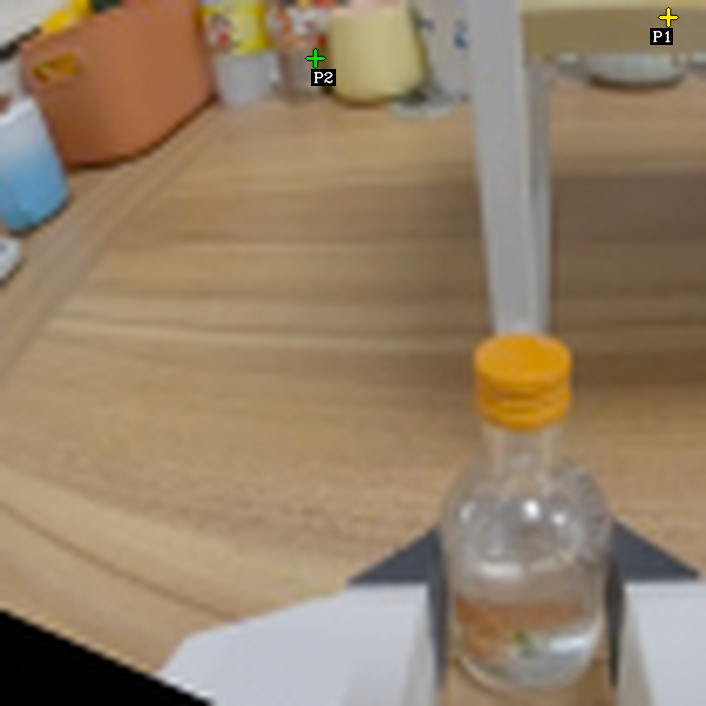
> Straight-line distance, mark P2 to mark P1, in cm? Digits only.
50.7
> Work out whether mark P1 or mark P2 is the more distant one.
mark P2
